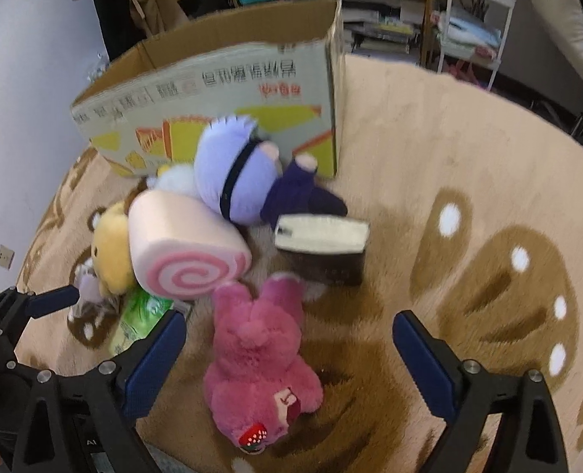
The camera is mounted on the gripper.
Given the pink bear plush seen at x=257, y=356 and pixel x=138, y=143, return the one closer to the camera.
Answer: The pink bear plush seen at x=257, y=356 is closest.
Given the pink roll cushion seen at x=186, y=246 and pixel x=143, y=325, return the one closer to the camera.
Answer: The pink roll cushion seen at x=186, y=246 is closest.
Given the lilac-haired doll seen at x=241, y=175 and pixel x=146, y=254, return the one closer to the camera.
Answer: Pixel x=146, y=254 is closest.
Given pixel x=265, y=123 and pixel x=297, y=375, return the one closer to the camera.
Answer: Pixel x=297, y=375 is closest.
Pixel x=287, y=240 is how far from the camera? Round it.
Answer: Around 13cm.
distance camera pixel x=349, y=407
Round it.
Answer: Close to 14cm.
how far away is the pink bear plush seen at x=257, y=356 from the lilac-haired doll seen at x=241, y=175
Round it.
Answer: Just about 10cm.
